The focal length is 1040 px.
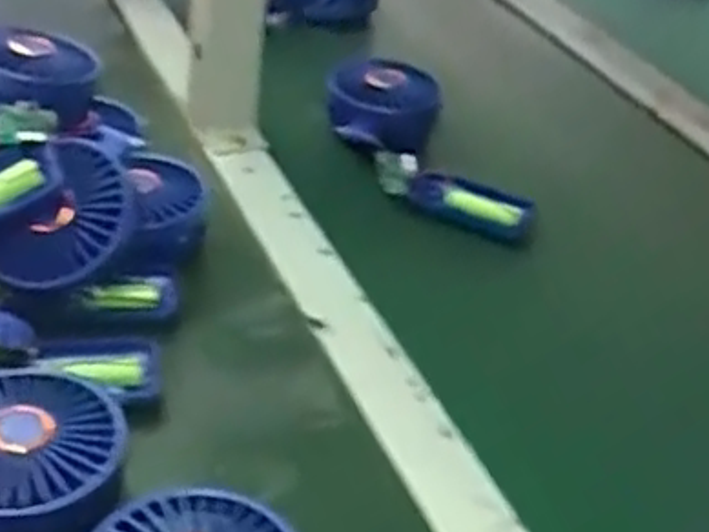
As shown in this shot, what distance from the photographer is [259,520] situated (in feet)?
1.375

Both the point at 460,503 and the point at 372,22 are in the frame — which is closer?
the point at 460,503

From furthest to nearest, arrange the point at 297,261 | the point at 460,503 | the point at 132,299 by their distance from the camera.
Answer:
the point at 297,261 → the point at 132,299 → the point at 460,503

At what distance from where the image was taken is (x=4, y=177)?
53.1cm

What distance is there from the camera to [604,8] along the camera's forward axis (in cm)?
118.2

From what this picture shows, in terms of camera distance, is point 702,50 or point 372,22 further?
point 702,50

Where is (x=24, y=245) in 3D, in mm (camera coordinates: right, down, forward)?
(-175, -11, 544)

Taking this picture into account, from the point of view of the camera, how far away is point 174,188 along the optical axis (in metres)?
0.617

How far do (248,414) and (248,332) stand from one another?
2.42 inches

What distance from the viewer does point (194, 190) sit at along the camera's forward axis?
2.054ft

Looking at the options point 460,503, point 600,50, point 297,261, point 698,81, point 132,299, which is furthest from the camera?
point 698,81

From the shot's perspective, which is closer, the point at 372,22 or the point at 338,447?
the point at 338,447

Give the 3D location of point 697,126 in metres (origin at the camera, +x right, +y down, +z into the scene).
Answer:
(0.272, -0.111, 0.846)

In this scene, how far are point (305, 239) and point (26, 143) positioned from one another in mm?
193

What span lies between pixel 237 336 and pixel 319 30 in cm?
45.7

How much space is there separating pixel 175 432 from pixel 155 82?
362 millimetres

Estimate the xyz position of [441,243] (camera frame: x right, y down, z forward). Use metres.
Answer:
(0.064, -0.017, 0.773)

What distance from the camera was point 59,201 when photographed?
0.537 meters

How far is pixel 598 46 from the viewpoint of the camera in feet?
3.157

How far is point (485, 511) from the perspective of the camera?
19.28 inches

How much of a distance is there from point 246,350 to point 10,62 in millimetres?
231

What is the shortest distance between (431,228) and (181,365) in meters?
0.268

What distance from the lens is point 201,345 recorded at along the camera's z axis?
1.905ft
